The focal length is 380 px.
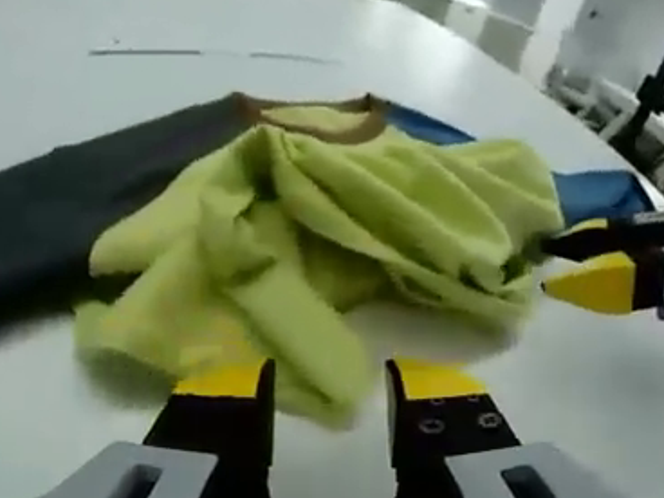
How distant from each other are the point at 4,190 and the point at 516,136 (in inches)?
18.52

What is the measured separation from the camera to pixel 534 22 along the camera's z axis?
9.890 feet

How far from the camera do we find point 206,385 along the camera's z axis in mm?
94

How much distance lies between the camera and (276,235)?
15.5 centimetres

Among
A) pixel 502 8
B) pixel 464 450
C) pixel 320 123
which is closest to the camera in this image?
pixel 464 450

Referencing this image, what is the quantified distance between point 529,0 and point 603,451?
434.4 centimetres

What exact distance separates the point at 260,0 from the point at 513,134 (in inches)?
19.77

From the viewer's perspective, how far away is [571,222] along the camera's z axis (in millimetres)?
261

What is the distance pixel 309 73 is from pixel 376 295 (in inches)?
10.87

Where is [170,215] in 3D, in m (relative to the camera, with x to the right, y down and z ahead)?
(-0.073, -0.014, 0.162)

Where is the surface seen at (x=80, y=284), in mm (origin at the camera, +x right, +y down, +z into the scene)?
(-107, 18, 139)

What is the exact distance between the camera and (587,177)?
33.6cm

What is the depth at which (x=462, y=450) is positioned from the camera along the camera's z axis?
69mm

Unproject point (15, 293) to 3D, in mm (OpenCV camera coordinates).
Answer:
(-133, 24, 120)

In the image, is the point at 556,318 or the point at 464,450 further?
the point at 556,318

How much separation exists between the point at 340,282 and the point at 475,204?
68mm

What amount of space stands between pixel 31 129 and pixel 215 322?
20.7 centimetres

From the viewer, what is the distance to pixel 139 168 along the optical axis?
19.7 centimetres

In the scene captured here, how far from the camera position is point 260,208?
0.518ft

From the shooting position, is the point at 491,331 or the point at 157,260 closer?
the point at 157,260

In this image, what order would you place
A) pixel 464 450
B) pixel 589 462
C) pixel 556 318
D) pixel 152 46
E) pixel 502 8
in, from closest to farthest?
pixel 464 450
pixel 589 462
pixel 556 318
pixel 152 46
pixel 502 8

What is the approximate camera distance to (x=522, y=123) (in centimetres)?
42.8
